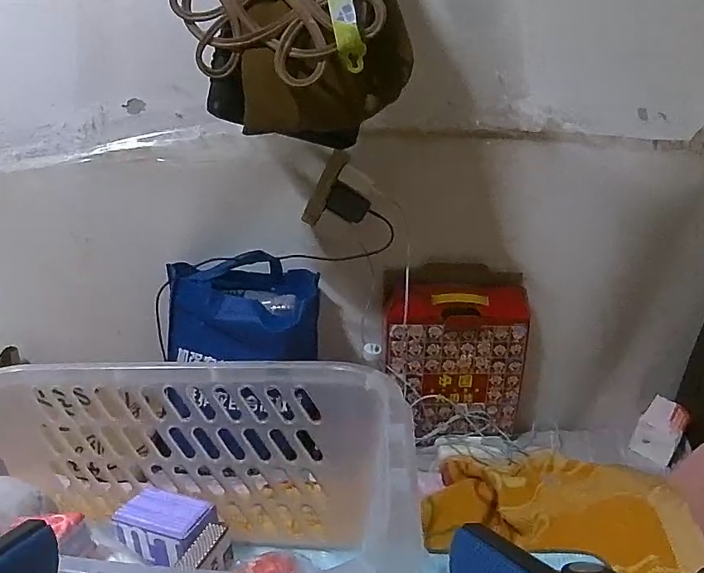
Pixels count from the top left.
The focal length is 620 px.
(1) Work out whether the point at (249,521) or the point at (230,93) is the more distant one. Tell me briefly.
Solution: The point at (230,93).
(2) What's the distance between the point at (249,521) and the point at (230,93)? Tell me briefly.
Solution: Roughly 61.8 centimeters.
(3) Say which is nearer to the lens: the point at (458,121) or the point at (514,512). Tell me briefly.
Solution: The closer one is the point at (514,512).
(4) Guess how far the point at (458,143) is from the lens. Tell me briefly.
Solution: Roughly 105.4 centimeters.
(5) Compute the norm of the vector from the point at (458,143) to the point at (179,349). Tell me briefly.
Solution: 59.5 centimeters
